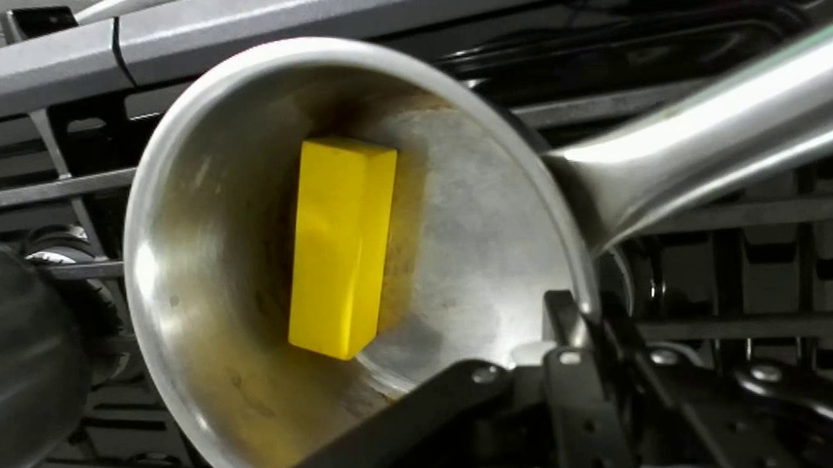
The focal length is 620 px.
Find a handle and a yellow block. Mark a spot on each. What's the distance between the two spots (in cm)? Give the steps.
Handle: pixel (771, 97), depth ~ 14.8 cm
Yellow block: pixel (342, 247), depth ~ 22.0 cm
Gap in the image plane ~ 12.3 cm
Depth gap = 22.0 - 14.8 = 7.2 cm
Straight-line distance = sqrt(gap in the image plane**2 + depth gap**2) = sqrt(12.3**2 + 7.2**2) = 14.3 cm
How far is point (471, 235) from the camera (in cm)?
22.3
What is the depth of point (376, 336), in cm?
24.9
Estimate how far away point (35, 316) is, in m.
0.368
